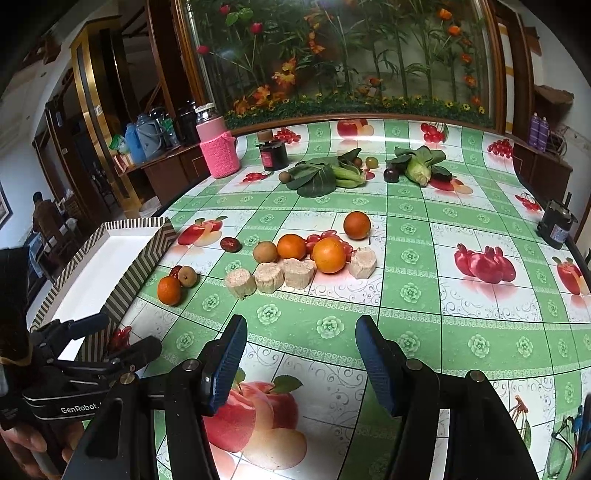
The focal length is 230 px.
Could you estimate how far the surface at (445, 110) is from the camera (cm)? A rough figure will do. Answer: Close to 84 cm.
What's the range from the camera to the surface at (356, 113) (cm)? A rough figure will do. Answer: Maybe 100 cm.
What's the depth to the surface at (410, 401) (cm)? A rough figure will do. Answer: 5 cm from the camera.
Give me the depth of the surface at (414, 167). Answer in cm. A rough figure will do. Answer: Roughly 32 cm from the viewpoint.
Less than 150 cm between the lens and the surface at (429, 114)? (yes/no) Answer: yes
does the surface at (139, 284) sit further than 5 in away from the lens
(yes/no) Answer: yes
